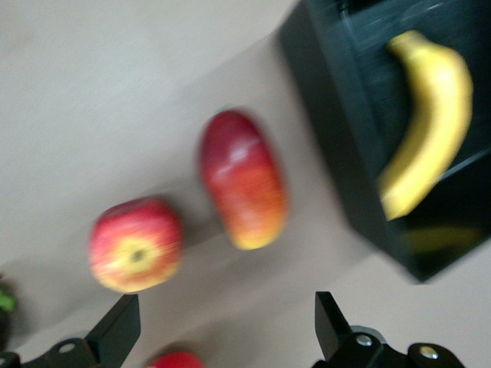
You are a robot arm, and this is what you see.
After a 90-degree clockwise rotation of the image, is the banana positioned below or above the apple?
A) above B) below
B)
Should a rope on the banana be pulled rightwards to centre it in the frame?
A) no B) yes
A)
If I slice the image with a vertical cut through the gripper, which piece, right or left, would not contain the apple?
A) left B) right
B)
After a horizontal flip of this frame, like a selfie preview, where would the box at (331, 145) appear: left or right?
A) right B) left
B)
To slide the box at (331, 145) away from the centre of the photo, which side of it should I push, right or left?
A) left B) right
A)
